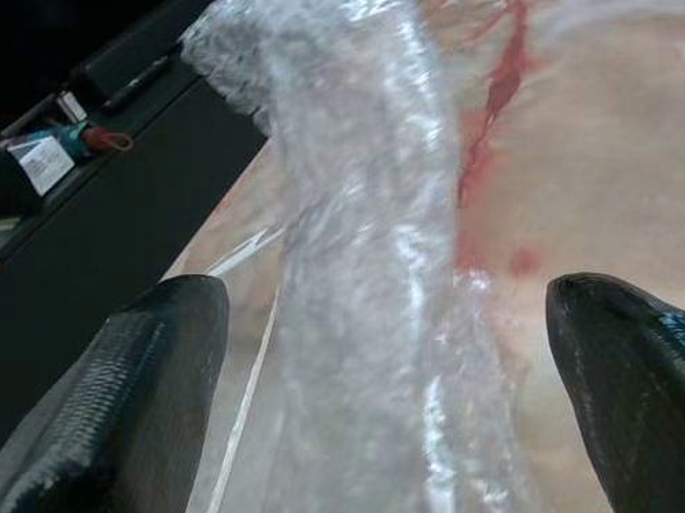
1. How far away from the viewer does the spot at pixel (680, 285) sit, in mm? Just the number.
173
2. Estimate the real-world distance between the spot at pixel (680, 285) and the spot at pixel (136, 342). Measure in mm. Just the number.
168
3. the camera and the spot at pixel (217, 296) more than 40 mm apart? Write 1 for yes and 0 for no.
1
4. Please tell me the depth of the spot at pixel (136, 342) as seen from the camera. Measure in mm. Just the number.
67
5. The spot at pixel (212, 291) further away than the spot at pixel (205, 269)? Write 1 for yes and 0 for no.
0
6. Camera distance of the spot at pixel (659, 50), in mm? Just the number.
267
